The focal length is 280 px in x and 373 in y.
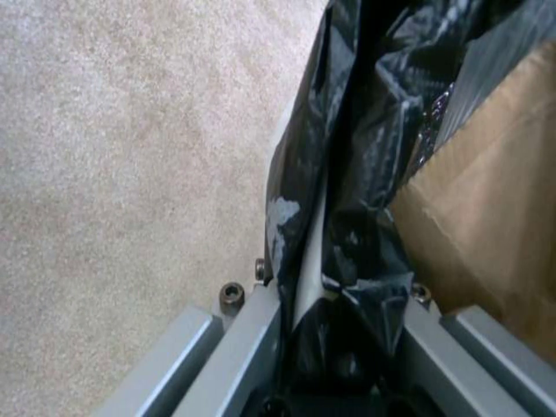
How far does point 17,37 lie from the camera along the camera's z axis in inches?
12.42

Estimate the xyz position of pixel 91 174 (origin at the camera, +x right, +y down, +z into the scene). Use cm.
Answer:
(-22.9, -3.0, 34.7)

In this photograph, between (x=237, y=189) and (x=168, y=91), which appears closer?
(x=168, y=91)

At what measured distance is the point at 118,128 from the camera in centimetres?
37.7

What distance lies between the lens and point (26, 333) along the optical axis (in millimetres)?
287

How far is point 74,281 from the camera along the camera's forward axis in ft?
1.055

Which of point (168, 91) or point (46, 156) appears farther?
point (168, 91)

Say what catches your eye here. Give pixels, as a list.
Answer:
- carton (492,190)
- bag (348,243)

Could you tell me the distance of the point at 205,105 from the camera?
0.483m

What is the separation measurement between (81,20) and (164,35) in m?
0.114

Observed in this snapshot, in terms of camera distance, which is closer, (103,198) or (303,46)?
(103,198)

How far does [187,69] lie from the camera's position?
1.531ft

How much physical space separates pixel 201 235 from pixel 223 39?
11.27 inches

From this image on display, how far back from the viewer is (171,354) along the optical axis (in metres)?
0.076

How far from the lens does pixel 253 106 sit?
56.8 centimetres

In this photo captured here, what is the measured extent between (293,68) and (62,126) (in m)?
0.509

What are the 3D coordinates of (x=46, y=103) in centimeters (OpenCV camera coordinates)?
(-26.7, -9.0, 32.4)

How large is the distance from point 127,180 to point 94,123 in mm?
64
